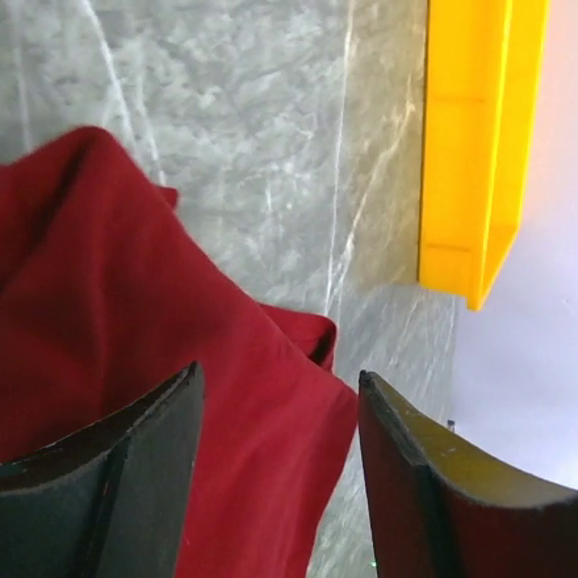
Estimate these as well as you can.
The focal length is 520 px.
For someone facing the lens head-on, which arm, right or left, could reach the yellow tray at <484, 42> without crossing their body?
Left
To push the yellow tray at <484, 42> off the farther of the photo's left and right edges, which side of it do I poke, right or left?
Right
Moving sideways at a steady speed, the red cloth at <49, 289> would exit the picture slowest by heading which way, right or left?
Right
